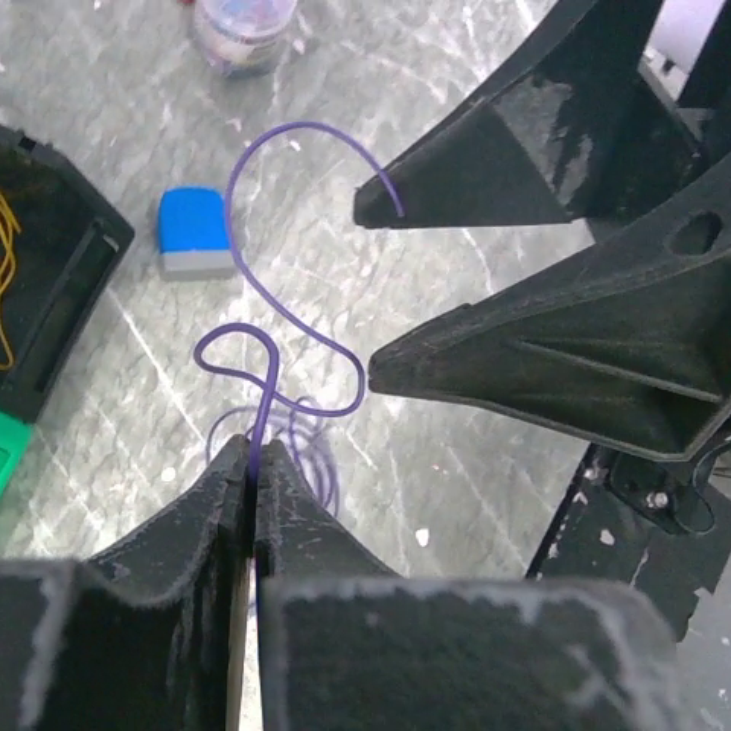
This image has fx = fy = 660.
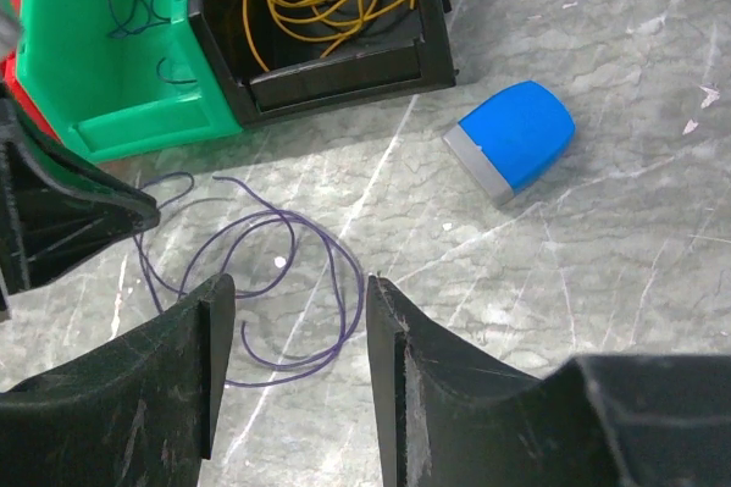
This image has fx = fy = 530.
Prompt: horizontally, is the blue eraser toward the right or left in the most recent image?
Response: Right

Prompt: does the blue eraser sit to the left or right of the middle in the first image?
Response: Left

